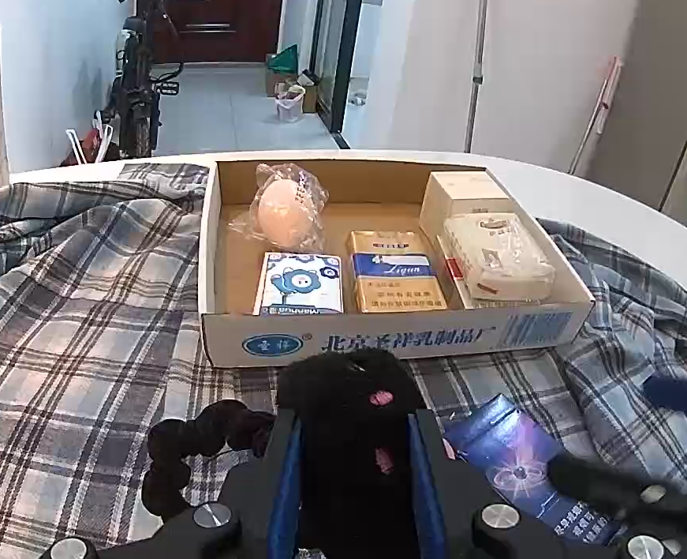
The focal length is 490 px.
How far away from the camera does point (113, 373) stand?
24.2 centimetres

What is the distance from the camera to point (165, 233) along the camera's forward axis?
355 millimetres

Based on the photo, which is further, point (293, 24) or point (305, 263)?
point (293, 24)

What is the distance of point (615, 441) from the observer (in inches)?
9.01

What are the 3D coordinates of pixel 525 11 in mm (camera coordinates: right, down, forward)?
(619, -930, 1404)

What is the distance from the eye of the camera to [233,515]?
73mm

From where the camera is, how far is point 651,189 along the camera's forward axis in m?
1.551

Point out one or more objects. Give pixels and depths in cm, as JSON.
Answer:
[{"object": "black plush toy", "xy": [345, 388], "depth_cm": 12.2}, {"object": "bicycle", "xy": [138, 73], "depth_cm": 203.3}, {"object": "purple box", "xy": [520, 476], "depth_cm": 20.0}]

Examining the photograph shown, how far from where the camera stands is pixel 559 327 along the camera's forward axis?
0.286 metres

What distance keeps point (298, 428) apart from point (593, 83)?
199.4cm

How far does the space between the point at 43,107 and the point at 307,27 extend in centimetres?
206.2

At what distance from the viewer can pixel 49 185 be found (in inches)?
11.98

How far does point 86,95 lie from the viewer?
2099 mm

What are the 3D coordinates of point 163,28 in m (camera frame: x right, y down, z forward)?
(-1.469, -2.049, 3.383)

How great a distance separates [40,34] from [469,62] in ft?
5.025

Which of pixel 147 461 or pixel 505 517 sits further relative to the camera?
pixel 147 461

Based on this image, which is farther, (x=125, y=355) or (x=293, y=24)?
(x=293, y=24)

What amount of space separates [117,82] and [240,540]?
120.88 inches
